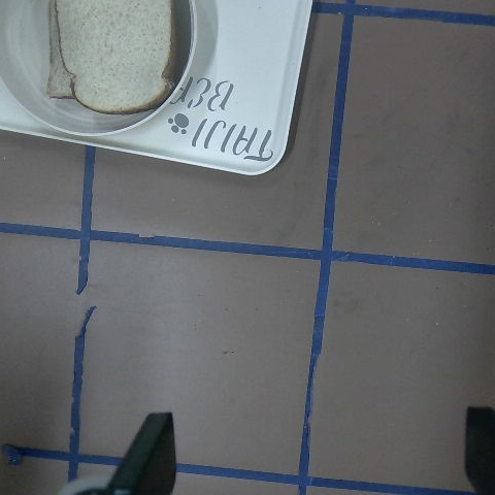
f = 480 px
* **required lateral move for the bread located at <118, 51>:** Left
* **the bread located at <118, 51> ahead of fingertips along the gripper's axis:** 12.3 in
